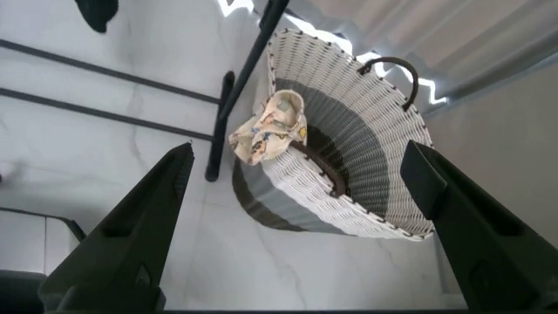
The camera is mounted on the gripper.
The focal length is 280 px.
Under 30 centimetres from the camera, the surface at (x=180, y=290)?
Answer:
Nope
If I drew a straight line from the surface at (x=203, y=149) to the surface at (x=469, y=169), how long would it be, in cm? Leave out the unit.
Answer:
101.8
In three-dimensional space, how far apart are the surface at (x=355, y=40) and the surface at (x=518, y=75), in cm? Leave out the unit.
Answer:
64.3
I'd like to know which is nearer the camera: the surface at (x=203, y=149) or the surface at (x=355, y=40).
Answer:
surface at (x=203, y=149)
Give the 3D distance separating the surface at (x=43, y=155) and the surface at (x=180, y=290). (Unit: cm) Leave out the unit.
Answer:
49.7
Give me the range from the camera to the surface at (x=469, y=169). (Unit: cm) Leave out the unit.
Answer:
110.8
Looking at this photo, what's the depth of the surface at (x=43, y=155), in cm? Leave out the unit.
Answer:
71.5
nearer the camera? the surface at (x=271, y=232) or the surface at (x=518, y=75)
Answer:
surface at (x=271, y=232)
